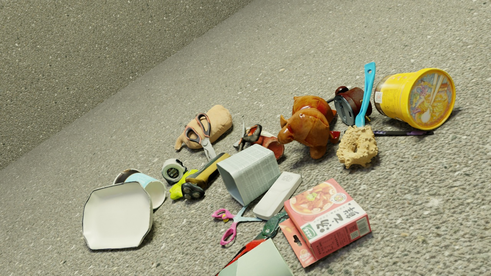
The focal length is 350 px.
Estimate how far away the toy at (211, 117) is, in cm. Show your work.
Opposite edges: (177, 150), (225, 107)
Real size ≈ 20.6 cm
Size in the image = √((225 - 177)² + (150 - 107)²) = 64 px
Depth = focal length × real size / size in the image = 350 × 20.6 / 64 = 112.7 cm
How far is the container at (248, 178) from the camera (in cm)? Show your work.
Opposite edges: (226, 187), (276, 161)
Real size ≈ 12.7 cm
Size in the image = √((276 - 226)² + (187 - 161)²) = 56 px
Depth = focal length × real size / size in the image = 350 × 12.7 / 56 = 79.4 cm
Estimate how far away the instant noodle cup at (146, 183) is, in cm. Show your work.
Opposite edges: (119, 172), (164, 201)
Real size ≈ 14.4 cm
Size in the image = √((164 - 119)² + (201 - 172)²) = 54 px
Depth = focal length × real size / size in the image = 350 × 14.4 / 54 = 93.3 cm
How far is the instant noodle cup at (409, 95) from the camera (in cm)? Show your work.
Opposite edges: (373, 98), (455, 98)
Real size ≈ 16.8 cm
Size in the image = 455 - 373 = 82 px
Depth = focal length × real size / size in the image = 350 × 16.8 / 82 = 71.7 cm
